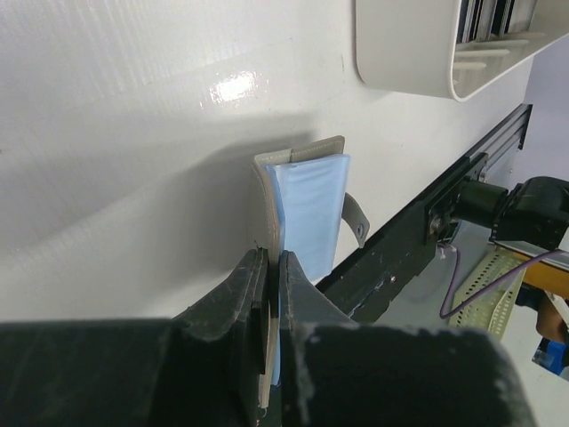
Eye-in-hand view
Q: Find the distance between the card holder at (307, 205) and the camera. Report lengths in centimeters. Leave out the unit.
A: 21.2
Q: Can you tell me whether the strap at (356, 218) or point (531, 133) is closer to the camera?
A: strap at (356, 218)
Q: Checking: how far is point (508, 148) from my camera right now, in centimeters? Leave out the unit.
A: 66.1
Q: Point (90, 367): more than 6 cm from the lens or not?
A: No.
Q: Which one's nearer, point (91, 180) or point (397, 109)?
A: point (91, 180)
Q: Which of point (413, 14) and point (155, 57) is at the greater distance from the camera?
A: point (413, 14)
Q: How much distance lies between the card holder at (307, 205) and the strap at (356, 218), point to point, in centimeters? Leave out the unit.
A: 6.7
